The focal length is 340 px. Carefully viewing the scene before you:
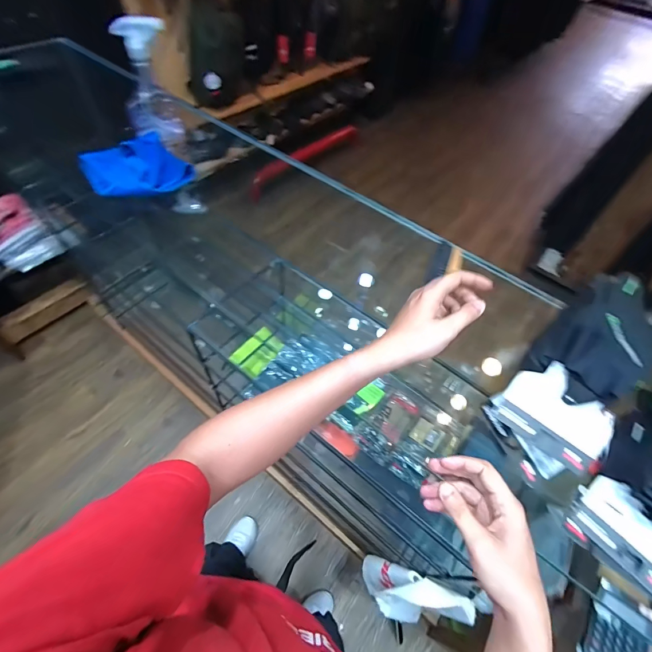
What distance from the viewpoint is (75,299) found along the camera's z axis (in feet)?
5.829

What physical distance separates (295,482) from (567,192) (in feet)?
7.748

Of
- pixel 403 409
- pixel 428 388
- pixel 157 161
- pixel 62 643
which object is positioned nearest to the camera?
pixel 62 643

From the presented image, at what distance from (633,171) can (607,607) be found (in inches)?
78.56

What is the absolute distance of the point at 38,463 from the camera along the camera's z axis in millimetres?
1378

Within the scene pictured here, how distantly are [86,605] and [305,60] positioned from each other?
275.6 cm

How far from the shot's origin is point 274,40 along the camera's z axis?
2.041 metres

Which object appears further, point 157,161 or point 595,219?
point 595,219

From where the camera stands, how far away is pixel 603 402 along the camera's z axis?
1.255ft

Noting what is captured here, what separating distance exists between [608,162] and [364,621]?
8.222 ft

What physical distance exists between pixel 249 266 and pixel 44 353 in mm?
1134

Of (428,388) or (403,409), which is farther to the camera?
(428,388)

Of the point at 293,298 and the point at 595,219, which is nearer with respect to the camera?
the point at 293,298

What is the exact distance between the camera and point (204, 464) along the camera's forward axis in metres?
0.342

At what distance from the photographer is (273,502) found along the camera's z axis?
1.407 m

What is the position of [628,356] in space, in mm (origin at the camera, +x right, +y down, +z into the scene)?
(355, 35, 398)

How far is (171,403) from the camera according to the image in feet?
5.582

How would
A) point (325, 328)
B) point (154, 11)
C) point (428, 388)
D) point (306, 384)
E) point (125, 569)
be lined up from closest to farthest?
point (125, 569), point (306, 384), point (428, 388), point (325, 328), point (154, 11)

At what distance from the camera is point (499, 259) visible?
2.534 metres

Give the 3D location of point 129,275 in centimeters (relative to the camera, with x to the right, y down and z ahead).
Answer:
(-93.2, -24.0, 160.5)

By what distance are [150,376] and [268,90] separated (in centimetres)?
192.6

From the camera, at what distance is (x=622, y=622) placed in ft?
2.156

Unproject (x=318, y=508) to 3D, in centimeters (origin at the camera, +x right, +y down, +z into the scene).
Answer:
(-2.9, 73.1, 135.8)
